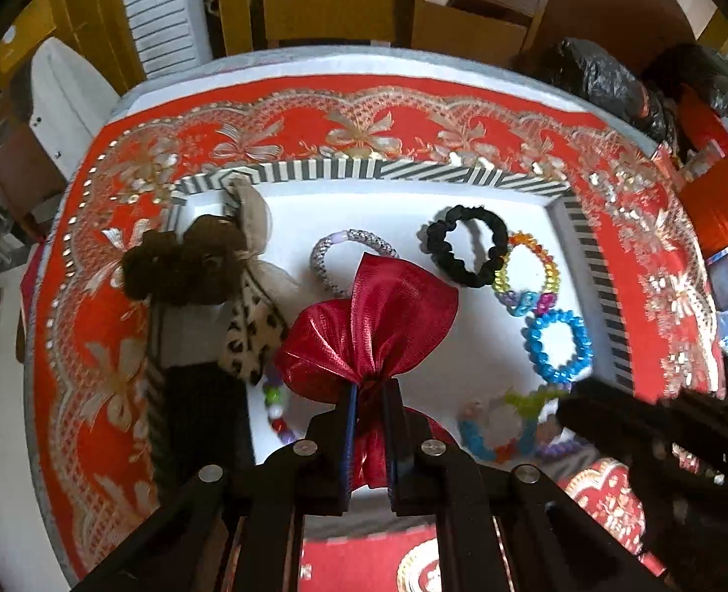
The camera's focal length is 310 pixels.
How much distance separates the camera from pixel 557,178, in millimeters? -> 281 mm.
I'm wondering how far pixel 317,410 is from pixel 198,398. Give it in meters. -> 0.071 m.
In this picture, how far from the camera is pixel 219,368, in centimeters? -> 15.4 cm.
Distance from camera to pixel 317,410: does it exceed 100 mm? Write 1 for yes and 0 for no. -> 1
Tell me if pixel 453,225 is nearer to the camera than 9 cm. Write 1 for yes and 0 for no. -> 0
